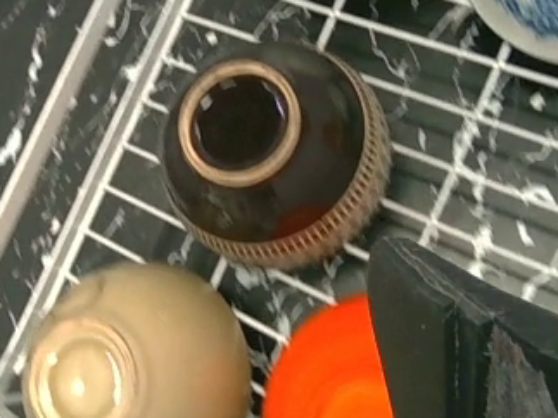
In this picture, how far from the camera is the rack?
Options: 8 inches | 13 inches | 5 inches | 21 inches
13 inches
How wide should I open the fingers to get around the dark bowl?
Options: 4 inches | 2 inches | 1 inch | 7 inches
4 inches
